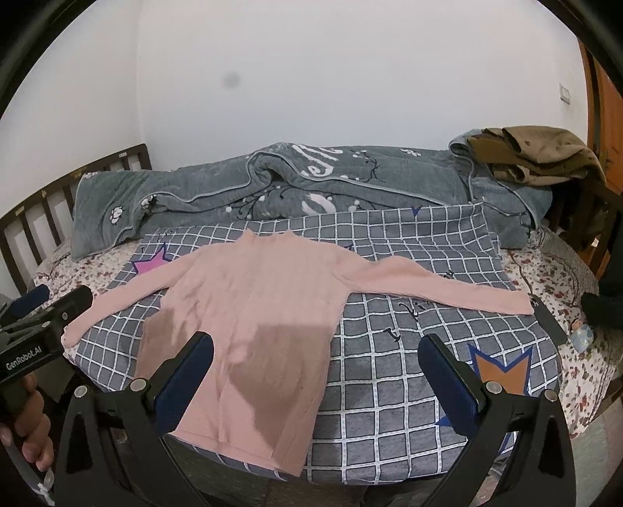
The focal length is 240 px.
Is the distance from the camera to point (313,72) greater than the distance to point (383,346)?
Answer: Yes
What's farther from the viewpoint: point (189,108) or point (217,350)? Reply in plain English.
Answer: Out of point (189,108) and point (217,350), the one further from the camera is point (189,108).
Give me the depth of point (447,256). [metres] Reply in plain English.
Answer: The camera depth at point (447,256) is 0.498 meters.
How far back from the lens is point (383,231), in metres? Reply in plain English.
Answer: The estimated depth of point (383,231) from the camera is 0.600 meters.
